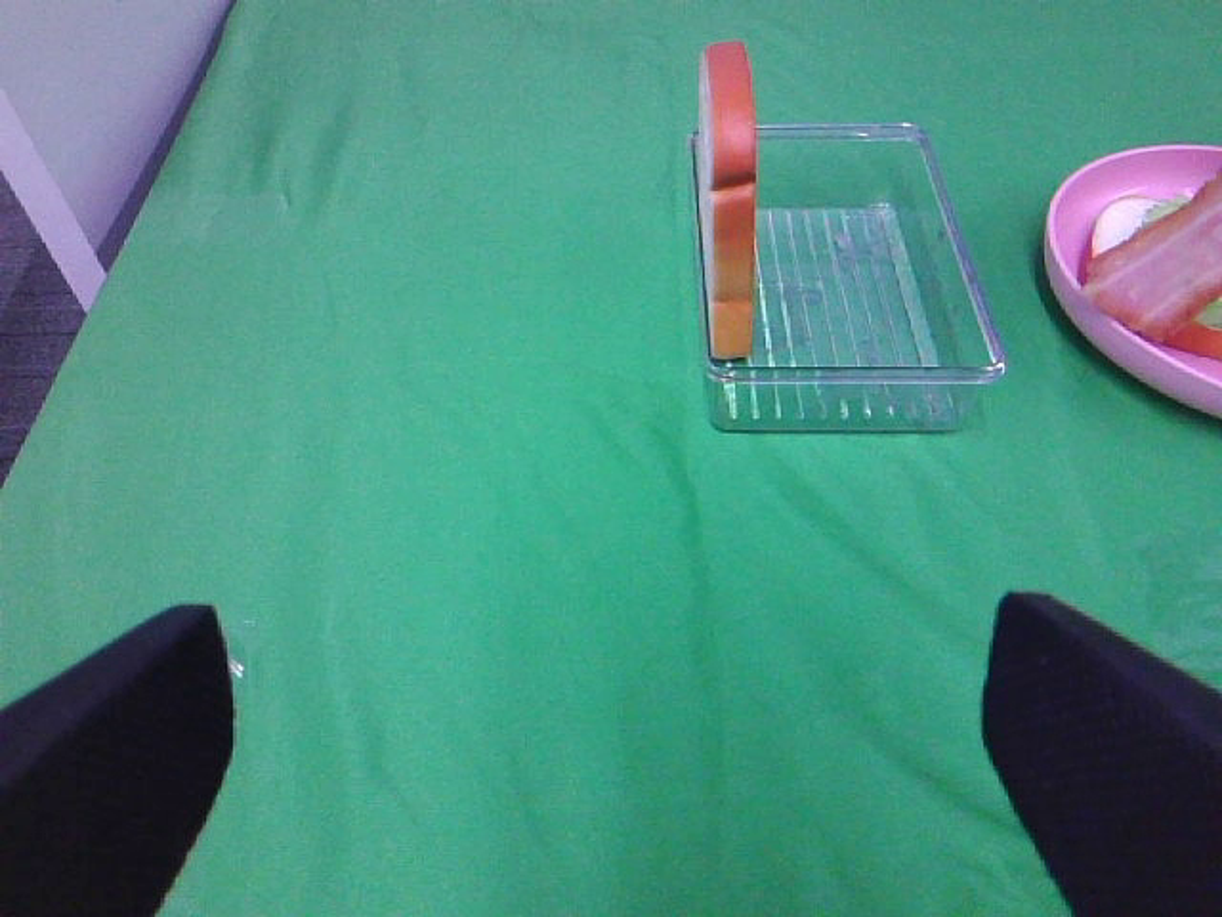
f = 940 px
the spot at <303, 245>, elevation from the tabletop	0.000 metres.
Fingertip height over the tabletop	0.245 metres.
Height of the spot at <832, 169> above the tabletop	0.021 metres.
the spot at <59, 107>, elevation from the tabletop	0.061 metres.
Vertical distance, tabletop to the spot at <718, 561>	0.000 metres.
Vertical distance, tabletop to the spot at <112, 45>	0.060 metres.
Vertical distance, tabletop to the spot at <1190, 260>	0.061 metres.
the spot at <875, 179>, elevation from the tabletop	0.017 metres.
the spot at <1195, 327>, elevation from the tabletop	0.025 metres.
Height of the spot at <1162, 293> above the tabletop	0.044 metres.
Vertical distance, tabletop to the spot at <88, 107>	0.045 metres.
